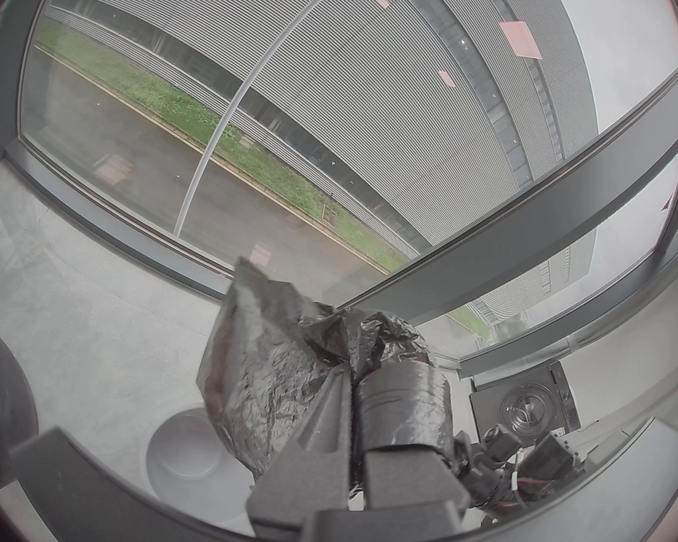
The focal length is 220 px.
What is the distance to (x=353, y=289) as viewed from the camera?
2.509 ft

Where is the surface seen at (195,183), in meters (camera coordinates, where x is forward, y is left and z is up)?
(0.447, 0.352, 0.207)

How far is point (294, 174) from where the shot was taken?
468 mm

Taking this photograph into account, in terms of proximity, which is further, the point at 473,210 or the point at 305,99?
the point at 473,210

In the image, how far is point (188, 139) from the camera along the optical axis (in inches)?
15.15

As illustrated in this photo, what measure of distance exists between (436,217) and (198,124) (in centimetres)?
62.5

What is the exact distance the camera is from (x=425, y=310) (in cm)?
56.4

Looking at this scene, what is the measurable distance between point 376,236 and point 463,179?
0.925 ft

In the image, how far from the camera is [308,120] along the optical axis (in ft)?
1.201

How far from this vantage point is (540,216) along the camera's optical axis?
392 mm

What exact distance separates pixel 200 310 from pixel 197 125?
502mm

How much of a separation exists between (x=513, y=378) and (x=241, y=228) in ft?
7.259

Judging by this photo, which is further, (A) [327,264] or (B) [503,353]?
(B) [503,353]

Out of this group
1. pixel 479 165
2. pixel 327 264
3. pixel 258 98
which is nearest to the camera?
pixel 258 98

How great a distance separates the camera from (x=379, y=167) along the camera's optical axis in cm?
43.5

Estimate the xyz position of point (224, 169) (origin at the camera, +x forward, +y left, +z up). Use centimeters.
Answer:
(44.1, 26.9, 23.3)

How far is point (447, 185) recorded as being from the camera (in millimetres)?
461

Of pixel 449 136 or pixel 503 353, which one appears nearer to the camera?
pixel 449 136

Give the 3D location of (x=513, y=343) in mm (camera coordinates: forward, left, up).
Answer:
(1409, -1411, -621)

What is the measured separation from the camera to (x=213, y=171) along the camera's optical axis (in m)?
0.439

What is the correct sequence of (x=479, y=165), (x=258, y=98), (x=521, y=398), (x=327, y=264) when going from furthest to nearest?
(x=521, y=398)
(x=327, y=264)
(x=479, y=165)
(x=258, y=98)

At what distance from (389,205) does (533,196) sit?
39.4 cm

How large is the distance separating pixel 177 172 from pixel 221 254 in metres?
0.270
